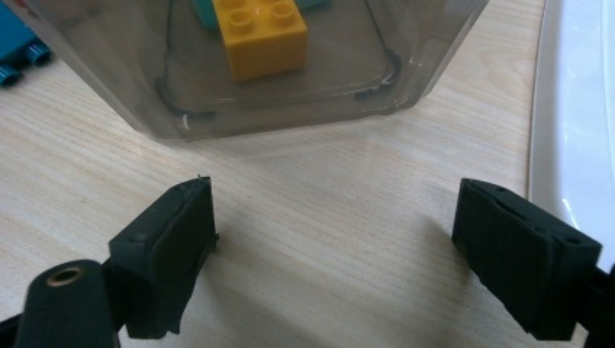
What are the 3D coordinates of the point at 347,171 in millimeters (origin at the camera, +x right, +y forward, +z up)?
(15, 115, 1)

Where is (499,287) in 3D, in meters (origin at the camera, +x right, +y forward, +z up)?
(0.044, 0.071, -0.026)

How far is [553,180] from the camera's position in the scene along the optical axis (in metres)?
0.10

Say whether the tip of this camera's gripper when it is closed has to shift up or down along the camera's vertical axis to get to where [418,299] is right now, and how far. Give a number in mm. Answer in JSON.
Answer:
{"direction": "down", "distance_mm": 31}

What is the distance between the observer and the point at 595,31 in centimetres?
13.9

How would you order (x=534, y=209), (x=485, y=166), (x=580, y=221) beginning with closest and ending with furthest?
(x=534, y=209) → (x=580, y=221) → (x=485, y=166)

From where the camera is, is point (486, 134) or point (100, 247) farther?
point (486, 134)

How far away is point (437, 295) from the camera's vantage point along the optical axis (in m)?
0.10

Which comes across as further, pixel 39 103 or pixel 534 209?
pixel 39 103

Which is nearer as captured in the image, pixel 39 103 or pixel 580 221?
pixel 580 221

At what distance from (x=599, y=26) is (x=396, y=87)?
97mm

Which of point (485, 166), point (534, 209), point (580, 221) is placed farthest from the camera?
point (485, 166)

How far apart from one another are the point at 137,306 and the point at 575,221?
0.395 ft

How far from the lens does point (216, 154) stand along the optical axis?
4.68 inches

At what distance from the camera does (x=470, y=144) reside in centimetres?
12.1

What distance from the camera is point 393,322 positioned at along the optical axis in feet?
0.30

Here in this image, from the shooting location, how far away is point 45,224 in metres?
0.10

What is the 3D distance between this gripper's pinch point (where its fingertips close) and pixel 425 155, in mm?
39

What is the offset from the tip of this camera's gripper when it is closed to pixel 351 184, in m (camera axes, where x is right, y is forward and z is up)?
(0.007, 0.000, 0.003)

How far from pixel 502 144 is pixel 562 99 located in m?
0.03

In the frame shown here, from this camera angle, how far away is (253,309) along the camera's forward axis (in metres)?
0.09

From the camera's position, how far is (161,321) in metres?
0.06

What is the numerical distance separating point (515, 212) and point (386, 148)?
5.8 cm

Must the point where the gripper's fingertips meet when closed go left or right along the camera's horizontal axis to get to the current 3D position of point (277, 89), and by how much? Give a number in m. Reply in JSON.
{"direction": "left", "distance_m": 0.021}

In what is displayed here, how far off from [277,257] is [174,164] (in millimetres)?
52

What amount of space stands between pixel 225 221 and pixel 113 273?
0.156ft

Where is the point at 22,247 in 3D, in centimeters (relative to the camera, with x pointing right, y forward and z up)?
(-9.2, 10.1, -2.4)
